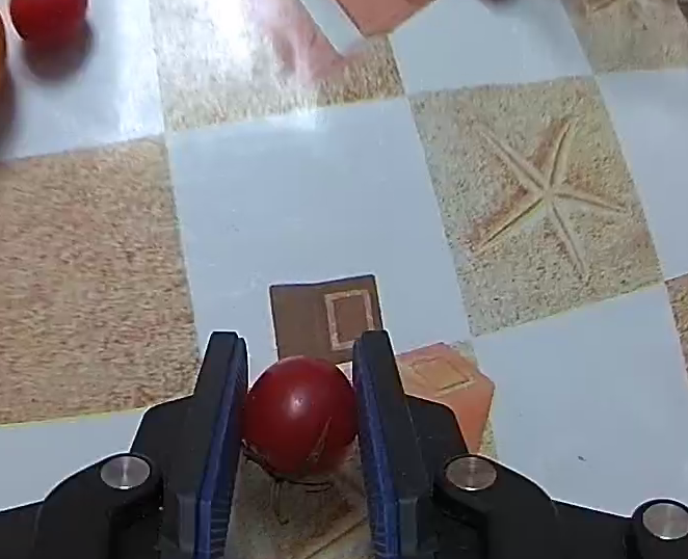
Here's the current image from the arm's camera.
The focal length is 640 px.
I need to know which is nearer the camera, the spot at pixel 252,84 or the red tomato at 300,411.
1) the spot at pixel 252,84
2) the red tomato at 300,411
2) the red tomato at 300,411
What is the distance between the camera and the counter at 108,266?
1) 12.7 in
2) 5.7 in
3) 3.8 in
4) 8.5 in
2) 5.7 in
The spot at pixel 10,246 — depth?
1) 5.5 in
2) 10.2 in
1) 5.5 in
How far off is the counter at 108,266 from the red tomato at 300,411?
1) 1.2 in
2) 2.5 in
2) 2.5 in
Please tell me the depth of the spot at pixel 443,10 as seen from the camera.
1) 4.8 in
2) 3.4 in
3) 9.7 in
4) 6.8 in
4) 6.8 in
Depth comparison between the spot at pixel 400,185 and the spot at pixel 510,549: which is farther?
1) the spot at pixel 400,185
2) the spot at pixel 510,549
1) the spot at pixel 400,185
